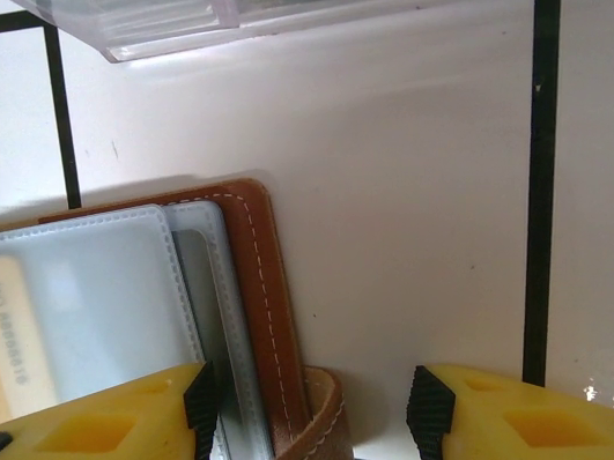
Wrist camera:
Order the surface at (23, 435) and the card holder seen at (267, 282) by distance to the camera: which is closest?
surface at (23, 435)

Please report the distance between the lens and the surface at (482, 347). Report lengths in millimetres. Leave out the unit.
86

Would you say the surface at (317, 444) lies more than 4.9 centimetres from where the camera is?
yep

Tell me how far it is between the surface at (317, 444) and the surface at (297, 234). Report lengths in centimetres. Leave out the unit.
3.9

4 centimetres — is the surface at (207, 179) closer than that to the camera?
nope

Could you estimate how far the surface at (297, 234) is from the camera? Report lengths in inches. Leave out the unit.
3.6

